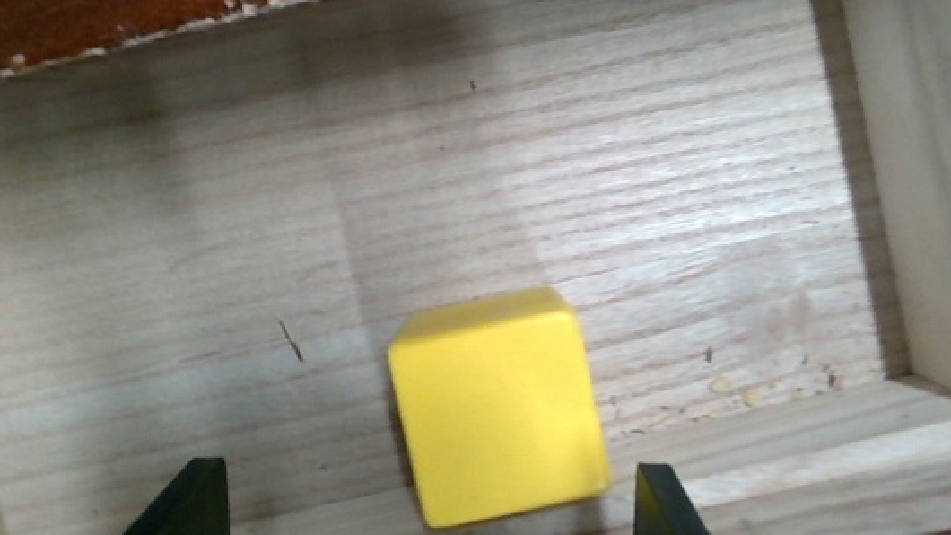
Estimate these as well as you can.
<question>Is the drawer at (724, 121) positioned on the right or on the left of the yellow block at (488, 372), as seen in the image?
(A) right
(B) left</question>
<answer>(A) right</answer>
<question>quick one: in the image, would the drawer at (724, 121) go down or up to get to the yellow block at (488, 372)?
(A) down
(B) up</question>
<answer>(A) down</answer>
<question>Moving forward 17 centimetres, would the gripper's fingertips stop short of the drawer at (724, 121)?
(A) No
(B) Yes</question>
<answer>(A) No</answer>
